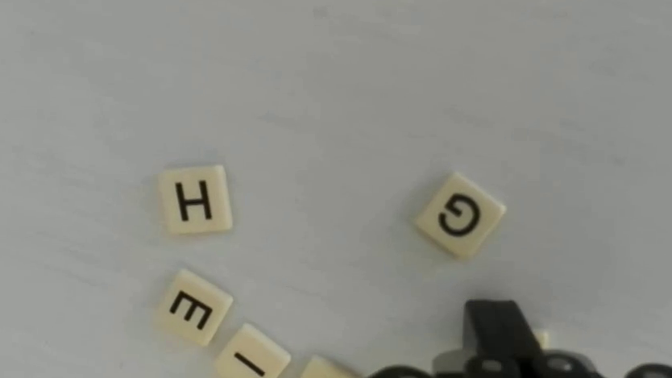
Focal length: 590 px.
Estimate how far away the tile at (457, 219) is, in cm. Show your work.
True span ≈ 2.0 cm
Edges: (439, 244), (481, 188)
Span in pixels = √((481 − 439)² + (244 − 188)²) = 70 px
Distance from the camera = focal length × true span / span in pixels = 590 × 2.0 / 70 = 16.9 cm
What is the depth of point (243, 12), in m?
0.158
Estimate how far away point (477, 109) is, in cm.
16.0
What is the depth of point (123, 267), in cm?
18.1
